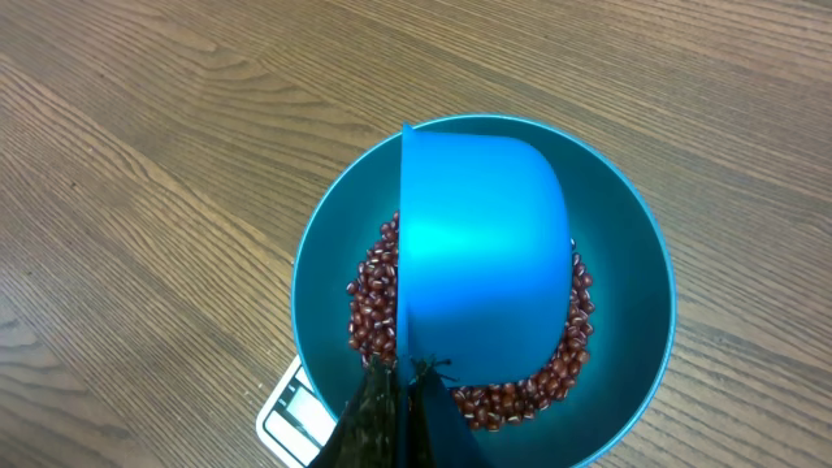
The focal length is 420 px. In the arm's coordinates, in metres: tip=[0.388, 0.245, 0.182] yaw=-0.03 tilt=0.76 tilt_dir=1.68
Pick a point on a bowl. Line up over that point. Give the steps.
Bowl: at (573, 430)
Where the gripper would land: (451, 377)
Error right in the image ≈ 0.057 m
Error up in the image ≈ -0.022 m
Image right, in the arm's axes = (cos(yaw), sin(yaw)) = (cos(-0.03), sin(-0.03)) = (1.000, -0.030)
Image up, in the arm's axes = (-sin(yaw), cos(yaw)) = (0.030, 1.000)
Move = error right · image right + error up · image up = 0.057 · (1.000, -0.030) + (-0.022) · (0.030, 1.000) = (0.056, -0.024) m
Goal = tip + move = (0.388, 0.245) + (0.056, -0.024) = (0.444, 0.221) m
Distance to move = √(0.056² + (-0.024)²) = 0.061 m
Lined up before moving (within 0.02 m)? 0.061 ≥ 0.02, so no
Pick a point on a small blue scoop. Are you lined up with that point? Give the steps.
Small blue scoop: at (484, 226)
Where the gripper would land: (451, 377)
Error right in the image ≈ 0.018 m
Error up in the image ≈ 0.038 m
Image right, in the arm's axes = (cos(yaw), sin(yaw)) = (cos(-0.03), sin(-0.03)) = (1.000, -0.030)
Image up, in the arm's axes = (-sin(yaw), cos(yaw)) = (0.030, 1.000)
Move = error right · image right + error up · image up = 0.018 · (1.000, -0.030) + 0.038 · (0.030, 1.000) = (0.019, 0.037) m
Goal = tip + move = (0.388, 0.245) + (0.019, 0.037) = (0.407, 0.282) m
Distance to move = √(0.019² + 0.037²) = 0.042 m
Lined up (within 0.02 m)? 0.042 ≥ 0.02, so no
